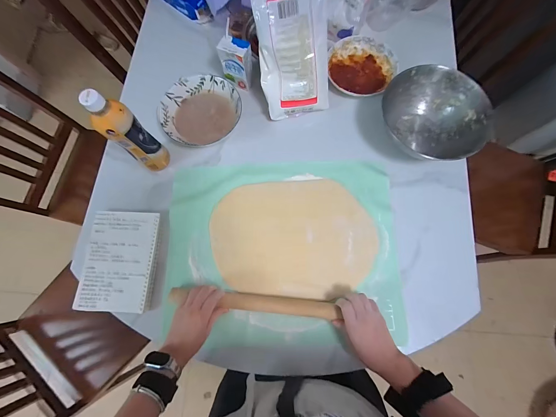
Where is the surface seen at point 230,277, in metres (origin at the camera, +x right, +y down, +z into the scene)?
(-0.100, 0.145, 0.522)

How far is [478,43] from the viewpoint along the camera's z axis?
688mm

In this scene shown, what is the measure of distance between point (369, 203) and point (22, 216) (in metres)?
1.99

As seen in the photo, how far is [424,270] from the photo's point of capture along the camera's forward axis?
50.2cm

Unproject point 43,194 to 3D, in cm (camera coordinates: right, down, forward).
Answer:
(-83.0, -4.8, 88.2)

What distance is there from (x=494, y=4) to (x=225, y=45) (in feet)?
2.29

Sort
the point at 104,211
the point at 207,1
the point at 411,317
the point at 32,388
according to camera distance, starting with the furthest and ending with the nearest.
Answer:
the point at 32,388 > the point at 207,1 > the point at 104,211 > the point at 411,317

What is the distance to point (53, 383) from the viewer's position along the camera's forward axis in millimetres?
725

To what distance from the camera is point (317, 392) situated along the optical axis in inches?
15.36

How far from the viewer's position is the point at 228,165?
0.57 meters

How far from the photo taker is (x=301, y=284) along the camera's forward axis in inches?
20.30

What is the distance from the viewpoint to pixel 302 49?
481mm

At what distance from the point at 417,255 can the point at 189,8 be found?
2.675 ft

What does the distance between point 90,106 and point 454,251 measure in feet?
2.29

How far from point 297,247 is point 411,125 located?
37.9 cm

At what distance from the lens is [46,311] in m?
0.79

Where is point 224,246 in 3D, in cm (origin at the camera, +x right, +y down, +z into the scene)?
(-11.5, 8.2, 53.2)

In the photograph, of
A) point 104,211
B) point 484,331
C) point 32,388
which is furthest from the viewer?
point 484,331

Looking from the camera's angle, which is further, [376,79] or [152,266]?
[376,79]

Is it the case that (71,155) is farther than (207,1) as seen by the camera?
Yes

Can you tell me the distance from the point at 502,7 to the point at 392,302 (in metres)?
0.77

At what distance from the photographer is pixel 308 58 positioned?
0.49 metres

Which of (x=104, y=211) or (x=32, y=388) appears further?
(x=32, y=388)
